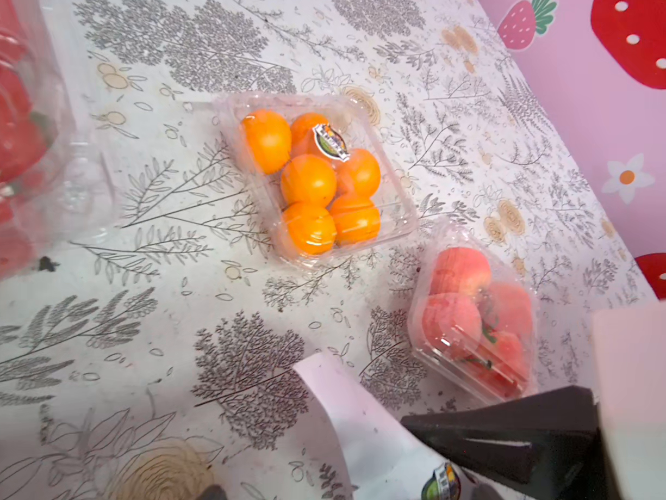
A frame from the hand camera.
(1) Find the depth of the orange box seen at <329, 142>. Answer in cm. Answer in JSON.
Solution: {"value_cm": 22.1}
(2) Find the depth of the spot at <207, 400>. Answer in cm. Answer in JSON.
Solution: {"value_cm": 15.8}
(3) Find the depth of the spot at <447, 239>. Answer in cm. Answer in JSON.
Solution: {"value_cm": 29.5}
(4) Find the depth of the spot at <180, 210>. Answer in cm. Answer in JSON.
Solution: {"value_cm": 19.5}
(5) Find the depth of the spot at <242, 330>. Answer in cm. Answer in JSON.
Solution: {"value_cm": 18.0}
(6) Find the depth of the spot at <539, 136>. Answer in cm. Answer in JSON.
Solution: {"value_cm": 48.2}
